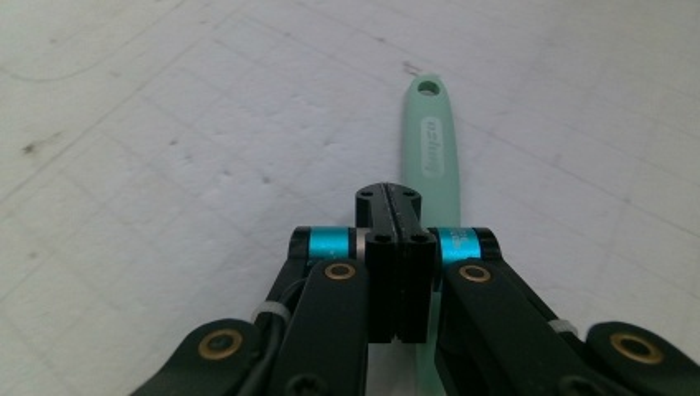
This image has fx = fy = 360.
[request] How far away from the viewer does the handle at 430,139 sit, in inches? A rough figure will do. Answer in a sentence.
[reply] The distance from the camera to the handle at 430,139 is 5 inches.
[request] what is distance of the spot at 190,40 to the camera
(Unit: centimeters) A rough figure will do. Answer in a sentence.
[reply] From the lens, the spot at 190,40 is about 15 centimeters away.
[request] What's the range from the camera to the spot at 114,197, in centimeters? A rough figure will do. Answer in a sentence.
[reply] The spot at 114,197 has a depth from the camera of 12 centimeters.
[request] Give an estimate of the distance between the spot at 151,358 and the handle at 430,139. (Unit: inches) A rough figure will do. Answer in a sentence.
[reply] Taking depth into account, the spot at 151,358 and the handle at 430,139 are 4 inches apart.
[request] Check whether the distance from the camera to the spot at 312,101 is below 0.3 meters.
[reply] Yes
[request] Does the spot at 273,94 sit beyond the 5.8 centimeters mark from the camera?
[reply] Yes
